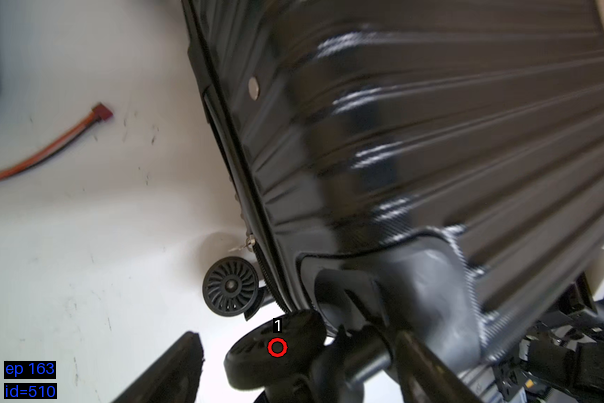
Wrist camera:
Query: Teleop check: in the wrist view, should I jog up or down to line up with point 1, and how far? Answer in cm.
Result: 0.5 centimeters down
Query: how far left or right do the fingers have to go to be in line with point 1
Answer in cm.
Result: 0.9 centimeters to the left
